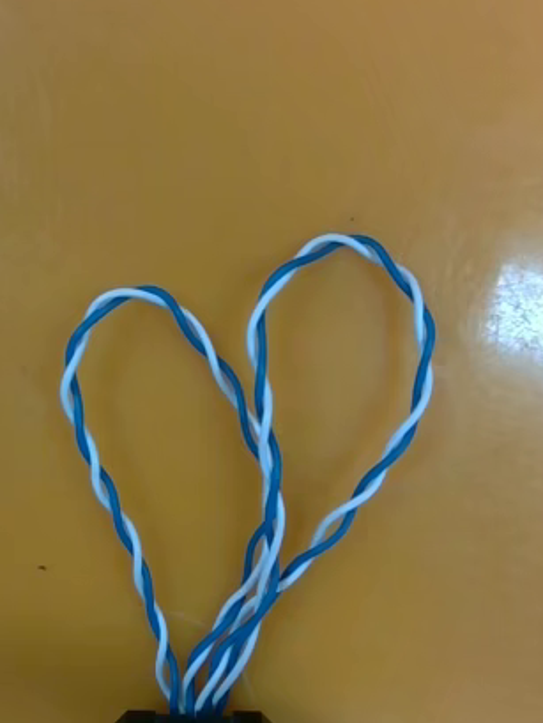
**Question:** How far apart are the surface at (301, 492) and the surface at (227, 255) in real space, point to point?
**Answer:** Best guess: 3.5 cm.

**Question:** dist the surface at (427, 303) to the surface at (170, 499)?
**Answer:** Roughly 4.6 cm in a straight line.

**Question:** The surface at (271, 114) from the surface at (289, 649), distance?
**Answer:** Estimated: 7.7 cm.

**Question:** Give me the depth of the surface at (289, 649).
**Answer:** Roughly 10.2 cm from the viewpoint.

